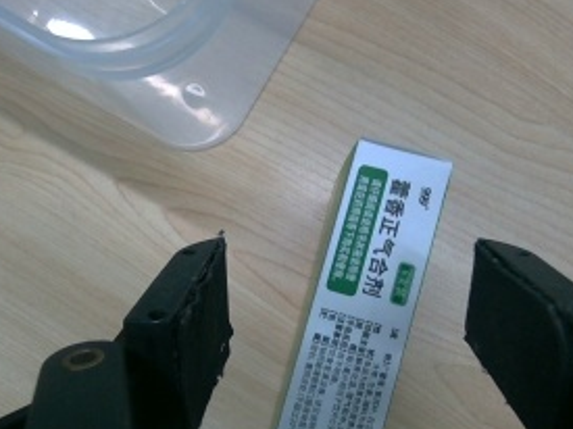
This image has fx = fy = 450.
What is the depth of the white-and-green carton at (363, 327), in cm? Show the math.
Actual span ≈ 2.7 cm
Edges: (308, 313), (405, 339)
Apparent span = √((405 − 308)² + (339 − 313)²) = 100 px
Depth = focal length × actual span ÷ apparent span = 450 × 2.7 ÷ 100 = 12.2 cm
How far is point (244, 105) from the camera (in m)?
0.222
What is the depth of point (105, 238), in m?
0.217
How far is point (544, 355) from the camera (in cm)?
7.6
